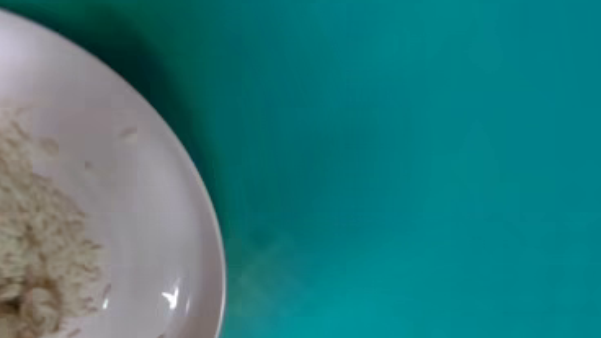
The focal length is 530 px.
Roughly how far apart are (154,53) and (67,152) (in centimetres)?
4.5

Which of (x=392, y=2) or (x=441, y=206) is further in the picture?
(x=441, y=206)

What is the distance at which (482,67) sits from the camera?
0.192 metres

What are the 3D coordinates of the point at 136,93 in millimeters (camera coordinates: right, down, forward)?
(-51, -23, 161)

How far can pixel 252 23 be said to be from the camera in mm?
176

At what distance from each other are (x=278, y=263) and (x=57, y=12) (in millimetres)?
119

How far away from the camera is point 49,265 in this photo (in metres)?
0.183

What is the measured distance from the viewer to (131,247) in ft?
0.625

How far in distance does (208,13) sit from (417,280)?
130mm

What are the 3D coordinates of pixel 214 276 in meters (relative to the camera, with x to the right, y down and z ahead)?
(-0.031, 0.038, 0.184)

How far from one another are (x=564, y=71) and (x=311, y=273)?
0.380ft

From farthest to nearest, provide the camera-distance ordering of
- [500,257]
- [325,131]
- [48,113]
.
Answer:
[500,257] > [325,131] > [48,113]

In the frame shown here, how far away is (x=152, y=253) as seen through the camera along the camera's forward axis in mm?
193

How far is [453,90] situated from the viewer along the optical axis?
19.3 centimetres

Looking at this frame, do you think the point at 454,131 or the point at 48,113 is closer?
the point at 48,113

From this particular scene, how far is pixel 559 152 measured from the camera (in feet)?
0.676

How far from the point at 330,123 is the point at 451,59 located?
0.046 m

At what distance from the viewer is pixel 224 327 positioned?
212 mm

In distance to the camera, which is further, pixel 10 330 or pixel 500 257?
pixel 500 257

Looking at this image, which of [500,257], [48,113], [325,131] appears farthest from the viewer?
[500,257]

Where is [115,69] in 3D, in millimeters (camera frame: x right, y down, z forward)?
(-62, -33, 174)

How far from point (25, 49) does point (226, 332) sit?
130 mm

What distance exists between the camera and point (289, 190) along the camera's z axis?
0.197m
